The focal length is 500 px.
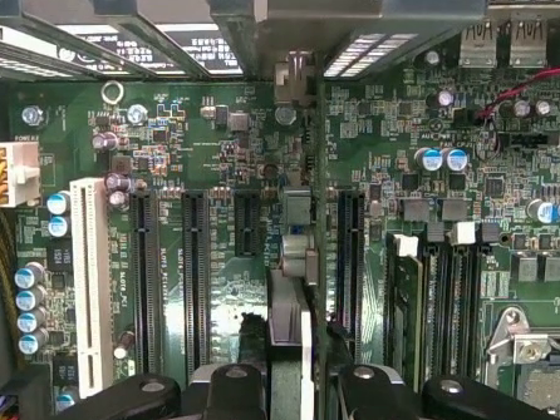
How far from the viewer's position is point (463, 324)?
0.203 meters

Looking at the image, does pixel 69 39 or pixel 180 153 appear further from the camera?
pixel 180 153

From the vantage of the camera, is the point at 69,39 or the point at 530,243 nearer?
the point at 69,39

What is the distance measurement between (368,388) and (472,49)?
12.8 centimetres

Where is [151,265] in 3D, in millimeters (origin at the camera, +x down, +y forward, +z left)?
(22, 200, 52)

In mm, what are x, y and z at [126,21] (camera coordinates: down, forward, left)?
(-35, 89, 29)

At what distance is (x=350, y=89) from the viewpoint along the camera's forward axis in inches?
7.54

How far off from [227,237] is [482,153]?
107 mm

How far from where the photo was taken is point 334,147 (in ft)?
0.639

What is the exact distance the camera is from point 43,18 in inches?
3.52

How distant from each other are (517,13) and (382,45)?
0.257ft

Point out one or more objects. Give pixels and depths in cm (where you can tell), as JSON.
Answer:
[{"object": "gpu", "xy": [290, 307]}, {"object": "motherboard", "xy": [205, 146], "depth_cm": 19.4}]

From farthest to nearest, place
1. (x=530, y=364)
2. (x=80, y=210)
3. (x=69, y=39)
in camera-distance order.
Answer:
(x=530, y=364), (x=80, y=210), (x=69, y=39)

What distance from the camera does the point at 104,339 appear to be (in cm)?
19.7

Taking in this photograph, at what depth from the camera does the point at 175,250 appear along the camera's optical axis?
0.655ft

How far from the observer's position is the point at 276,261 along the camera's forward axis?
0.199m

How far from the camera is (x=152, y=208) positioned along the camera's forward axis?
0.642 feet

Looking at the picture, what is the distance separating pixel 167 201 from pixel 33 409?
9.6 cm
